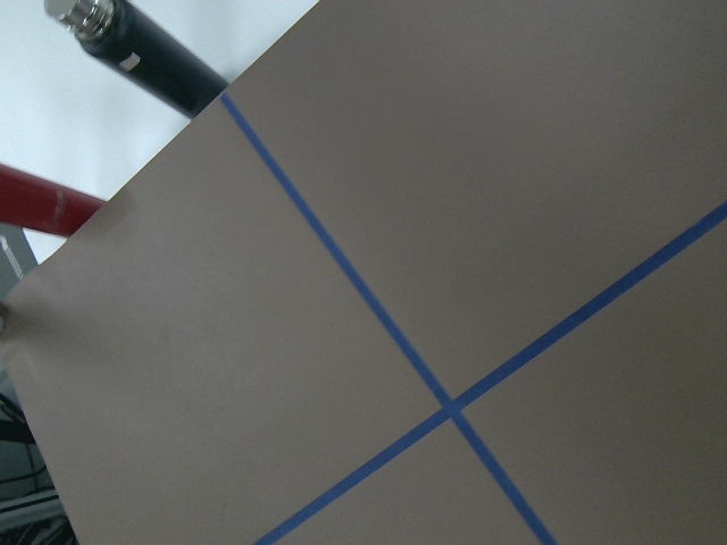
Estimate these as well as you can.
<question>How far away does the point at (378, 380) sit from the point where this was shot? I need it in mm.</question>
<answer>roughly 458 millimetres</answer>
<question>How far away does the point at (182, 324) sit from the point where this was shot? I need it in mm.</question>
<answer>roughly 537 millimetres</answer>
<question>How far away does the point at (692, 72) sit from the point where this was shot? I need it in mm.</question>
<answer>roughly 410 millimetres</answer>
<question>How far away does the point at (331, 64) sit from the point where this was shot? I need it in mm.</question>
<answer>roughly 524 millimetres</answer>
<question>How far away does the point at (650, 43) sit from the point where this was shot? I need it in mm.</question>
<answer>roughly 424 millimetres</answer>
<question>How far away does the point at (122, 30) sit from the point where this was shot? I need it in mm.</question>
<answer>roughly 520 millimetres</answer>
